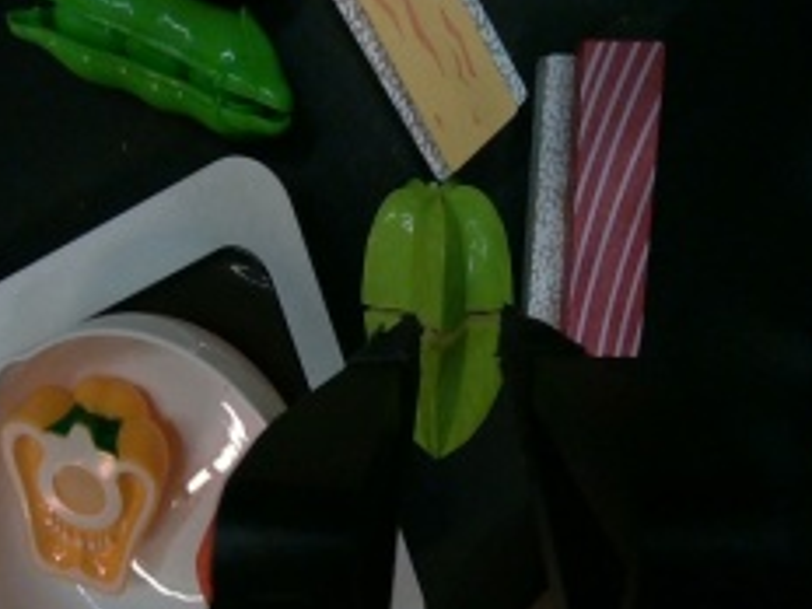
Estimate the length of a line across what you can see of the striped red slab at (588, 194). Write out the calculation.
Actual size: about 3.8 cm
Endpoints: (531, 190), (649, 200)
Apparent size = sqrt((649 - 531)^2 + (200 - 190)^2) = 118 px
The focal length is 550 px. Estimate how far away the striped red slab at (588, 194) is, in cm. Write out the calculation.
Distance = focal length * actual size / apparent size = 550 * 3.8 / 118 = 17.7 cm
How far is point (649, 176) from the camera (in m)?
0.174
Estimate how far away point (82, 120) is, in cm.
20.2
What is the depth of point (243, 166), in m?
0.174
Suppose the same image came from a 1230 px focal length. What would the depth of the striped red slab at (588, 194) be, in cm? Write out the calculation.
Distance = focal length * actual size / apparent size = 1230 * 3.8 / 118 = 39.6 cm
